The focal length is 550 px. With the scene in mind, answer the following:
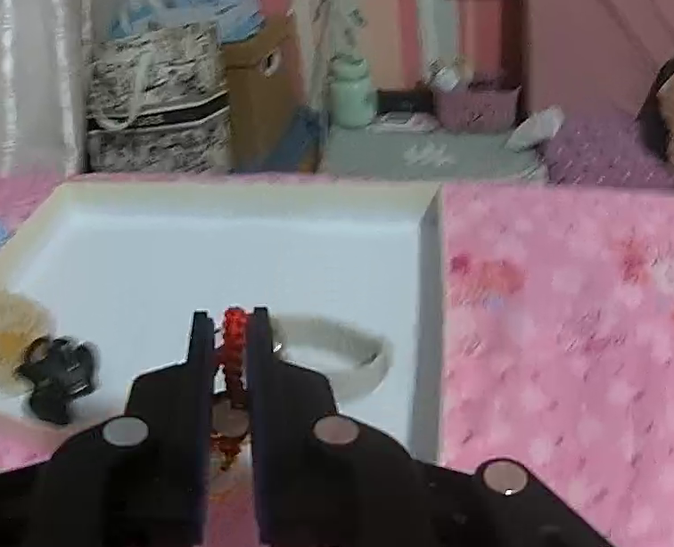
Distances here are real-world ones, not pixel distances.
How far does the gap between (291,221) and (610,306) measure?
0.25 meters

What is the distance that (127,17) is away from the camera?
3.215 ft

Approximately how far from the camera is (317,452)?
0.08 meters

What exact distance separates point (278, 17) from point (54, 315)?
101.2cm

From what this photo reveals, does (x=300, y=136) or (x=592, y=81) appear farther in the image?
(x=300, y=136)

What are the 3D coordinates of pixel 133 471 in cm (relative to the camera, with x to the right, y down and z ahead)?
(-2.8, 3.0, 7.4)

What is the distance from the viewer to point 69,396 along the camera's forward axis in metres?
0.30

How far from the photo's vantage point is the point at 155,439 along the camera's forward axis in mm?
79

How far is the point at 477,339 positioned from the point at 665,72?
1.00m

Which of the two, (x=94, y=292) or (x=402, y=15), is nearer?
(x=94, y=292)

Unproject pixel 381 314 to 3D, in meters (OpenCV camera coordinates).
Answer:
(0.029, 0.027, 0.358)

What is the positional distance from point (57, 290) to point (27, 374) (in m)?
0.12

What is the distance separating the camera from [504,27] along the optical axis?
3.689 ft

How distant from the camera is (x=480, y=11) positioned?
3.655 feet

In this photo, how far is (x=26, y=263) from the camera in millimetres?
401

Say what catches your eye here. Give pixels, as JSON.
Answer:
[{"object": "red beaded string", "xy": [232, 338]}]

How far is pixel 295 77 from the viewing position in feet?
4.17

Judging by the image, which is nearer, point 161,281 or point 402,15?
point 161,281
